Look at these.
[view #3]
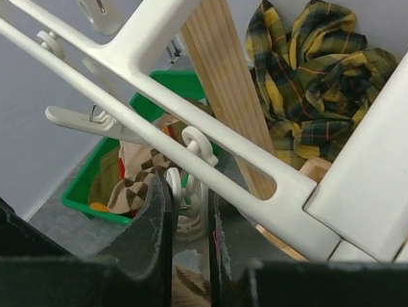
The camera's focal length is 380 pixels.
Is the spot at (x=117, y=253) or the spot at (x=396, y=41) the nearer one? spot at (x=117, y=253)
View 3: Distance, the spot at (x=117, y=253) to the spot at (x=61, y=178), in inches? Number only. 35.6
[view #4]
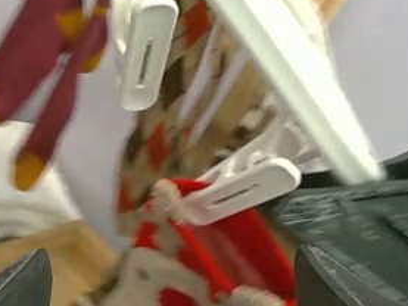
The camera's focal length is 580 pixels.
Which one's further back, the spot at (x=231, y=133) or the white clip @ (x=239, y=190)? spot at (x=231, y=133)
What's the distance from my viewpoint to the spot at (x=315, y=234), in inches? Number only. 8.1
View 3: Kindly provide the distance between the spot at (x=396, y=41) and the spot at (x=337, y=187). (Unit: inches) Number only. 25.0
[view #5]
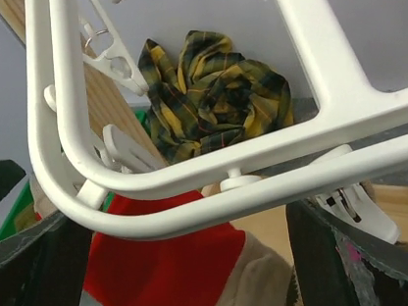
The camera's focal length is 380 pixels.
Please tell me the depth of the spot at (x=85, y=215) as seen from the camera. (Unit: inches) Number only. 4.2
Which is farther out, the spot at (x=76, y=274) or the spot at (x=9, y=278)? spot at (x=76, y=274)
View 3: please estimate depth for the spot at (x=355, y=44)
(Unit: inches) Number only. 24.2
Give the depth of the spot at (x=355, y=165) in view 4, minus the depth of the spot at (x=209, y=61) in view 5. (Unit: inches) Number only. -19.6
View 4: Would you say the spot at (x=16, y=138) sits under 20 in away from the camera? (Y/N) N
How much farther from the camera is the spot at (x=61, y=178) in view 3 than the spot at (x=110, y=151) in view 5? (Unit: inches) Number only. 31.1
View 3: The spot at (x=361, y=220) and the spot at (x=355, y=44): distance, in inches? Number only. 23.4
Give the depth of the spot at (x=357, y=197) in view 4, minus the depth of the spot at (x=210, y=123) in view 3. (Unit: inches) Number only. 3.7
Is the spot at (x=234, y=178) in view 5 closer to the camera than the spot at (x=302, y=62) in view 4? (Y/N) Y
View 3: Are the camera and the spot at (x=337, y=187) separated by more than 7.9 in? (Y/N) N
